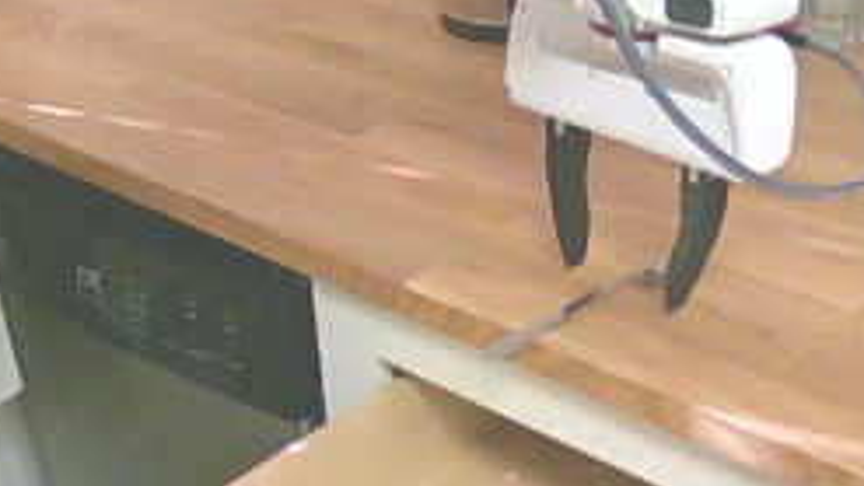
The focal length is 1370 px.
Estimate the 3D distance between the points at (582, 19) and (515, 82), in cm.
7.5
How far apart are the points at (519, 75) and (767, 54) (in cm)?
18.3
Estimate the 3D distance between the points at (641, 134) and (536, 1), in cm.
10.8
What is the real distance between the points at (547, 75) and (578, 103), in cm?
3.0
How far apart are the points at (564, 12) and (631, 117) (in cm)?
7.6
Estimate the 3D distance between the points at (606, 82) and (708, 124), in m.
0.078
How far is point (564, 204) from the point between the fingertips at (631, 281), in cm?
6.5
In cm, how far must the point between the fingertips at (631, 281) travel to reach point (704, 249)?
6.5
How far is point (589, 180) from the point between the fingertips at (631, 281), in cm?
6.9
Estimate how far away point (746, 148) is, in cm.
73.1
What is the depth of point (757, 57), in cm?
71.7
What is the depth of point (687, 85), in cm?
75.4
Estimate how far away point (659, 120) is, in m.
0.774
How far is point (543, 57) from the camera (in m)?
0.829
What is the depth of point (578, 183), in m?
0.853
